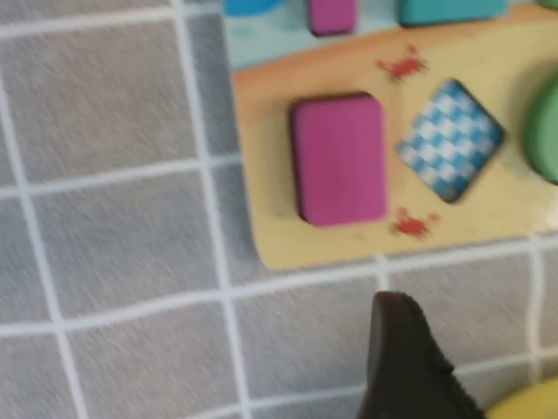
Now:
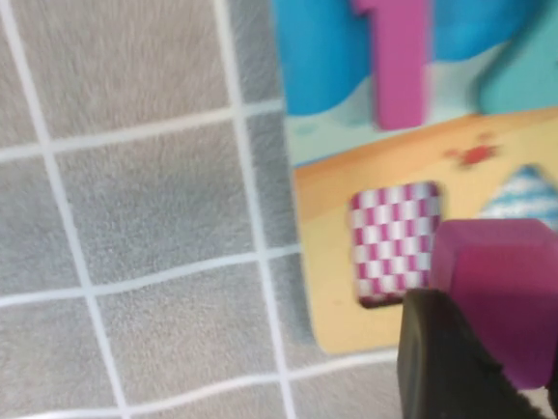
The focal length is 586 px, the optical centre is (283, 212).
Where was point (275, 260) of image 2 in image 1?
[217, 168]
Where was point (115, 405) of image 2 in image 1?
[48, 319]
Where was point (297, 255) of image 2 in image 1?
[239, 165]
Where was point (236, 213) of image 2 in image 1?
[179, 119]
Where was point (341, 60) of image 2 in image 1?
out of view
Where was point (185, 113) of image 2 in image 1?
[131, 9]
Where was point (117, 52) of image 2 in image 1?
out of view
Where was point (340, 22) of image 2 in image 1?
out of view
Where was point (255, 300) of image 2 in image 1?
[196, 212]
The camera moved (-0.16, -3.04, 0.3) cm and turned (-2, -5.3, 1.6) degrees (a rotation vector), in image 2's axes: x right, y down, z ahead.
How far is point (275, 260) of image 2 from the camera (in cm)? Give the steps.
Same point in image 1: (217, 168)
Lens distortion: small
With the camera's turn undone = (217, 168) rotated by (2, 5.3, -1.6) degrees = (270, 149)
Disparity in y = 149 - 260 = -111 px
Pixels from centre = 149 - 212 = -63 px
Depth = (focal length * move down - pixels from centre * move ahead) / disparity = (586 * (-3.04) - (-63) * 0.3) / (-111) = (-1781.44 - (-18.9)) / (-111) = -1762.54 / (-111) = 15.9 cm
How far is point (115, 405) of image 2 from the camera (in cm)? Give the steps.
Same point in image 1: (48, 319)
Lens distortion: small
With the camera's turn undone = (48, 319) rotated by (2, 5.3, -1.6) degrees = (113, 300)
Disparity in y = 300 - 405 = -105 px
Pixels from centre = 300 - 212 = 88 px
Depth = (focal length * move down - pixels from centre * move ahead) / disparity = (586 * (-3.04) - 88 * 0.3) / (-105) = (-1781.44 - 26.4) / (-105) = -1807.84 / (-105) = 17.2 cm
